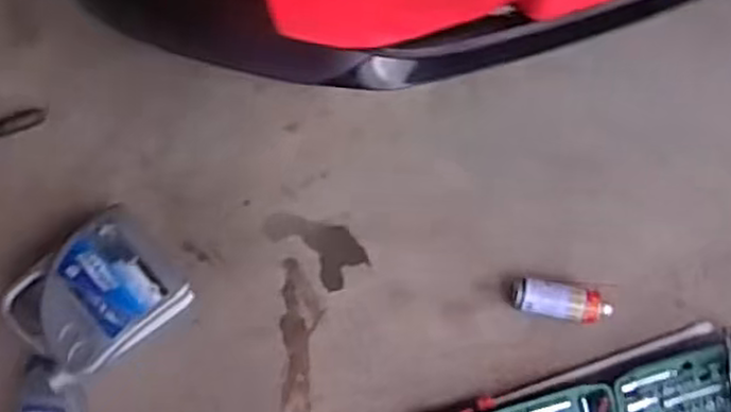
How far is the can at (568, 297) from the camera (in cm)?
147.9
